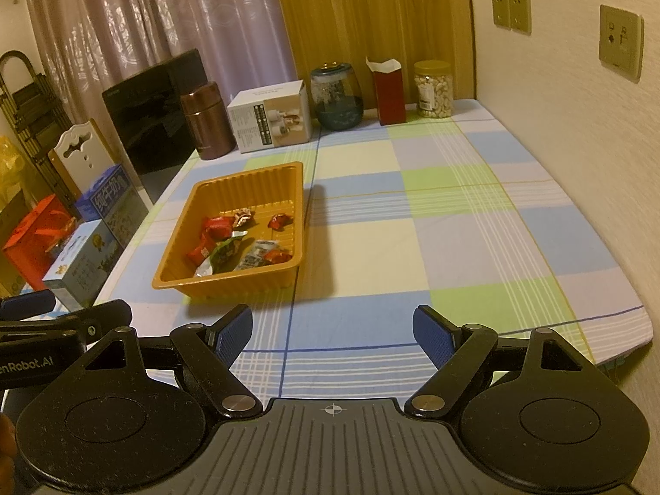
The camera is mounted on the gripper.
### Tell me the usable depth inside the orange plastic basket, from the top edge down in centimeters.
6.4 centimetres.

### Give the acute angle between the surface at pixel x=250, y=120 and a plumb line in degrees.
2°.

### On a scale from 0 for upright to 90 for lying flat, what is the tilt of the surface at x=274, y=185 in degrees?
14°.

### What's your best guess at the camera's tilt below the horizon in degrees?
42°.

